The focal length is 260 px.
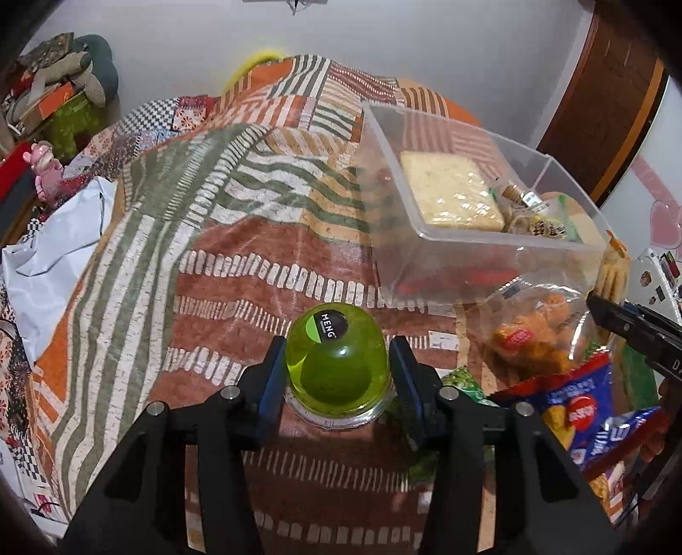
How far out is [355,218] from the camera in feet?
0.662

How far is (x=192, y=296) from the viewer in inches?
5.98

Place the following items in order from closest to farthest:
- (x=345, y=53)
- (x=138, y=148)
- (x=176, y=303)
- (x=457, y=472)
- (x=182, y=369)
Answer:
(x=457, y=472) < (x=182, y=369) < (x=176, y=303) < (x=138, y=148) < (x=345, y=53)

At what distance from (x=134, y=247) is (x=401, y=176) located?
197 mm

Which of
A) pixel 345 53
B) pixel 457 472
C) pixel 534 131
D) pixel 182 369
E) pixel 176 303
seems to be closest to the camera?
pixel 457 472

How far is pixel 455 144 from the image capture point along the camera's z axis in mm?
213

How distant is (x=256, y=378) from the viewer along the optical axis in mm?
85

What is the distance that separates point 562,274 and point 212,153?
286 mm

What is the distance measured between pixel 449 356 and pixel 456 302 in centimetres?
3.9

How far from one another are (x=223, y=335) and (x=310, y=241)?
0.279ft

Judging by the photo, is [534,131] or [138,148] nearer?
[138,148]

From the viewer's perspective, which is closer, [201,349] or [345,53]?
[201,349]

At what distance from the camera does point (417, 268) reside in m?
0.126

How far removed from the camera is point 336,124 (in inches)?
15.39

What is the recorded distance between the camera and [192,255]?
159 millimetres

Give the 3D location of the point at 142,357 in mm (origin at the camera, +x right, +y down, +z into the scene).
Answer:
(-139, 57, 139)

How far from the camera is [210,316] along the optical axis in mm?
145

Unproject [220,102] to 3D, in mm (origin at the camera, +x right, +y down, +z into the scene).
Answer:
(-314, -455, 521)

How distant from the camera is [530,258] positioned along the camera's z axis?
12.1 centimetres

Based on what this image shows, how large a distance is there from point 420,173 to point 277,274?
10.9cm

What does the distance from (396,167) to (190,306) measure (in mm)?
149

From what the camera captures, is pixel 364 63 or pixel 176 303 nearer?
pixel 176 303

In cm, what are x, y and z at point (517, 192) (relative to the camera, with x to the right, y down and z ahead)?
(18.4, -8.8, 21.8)
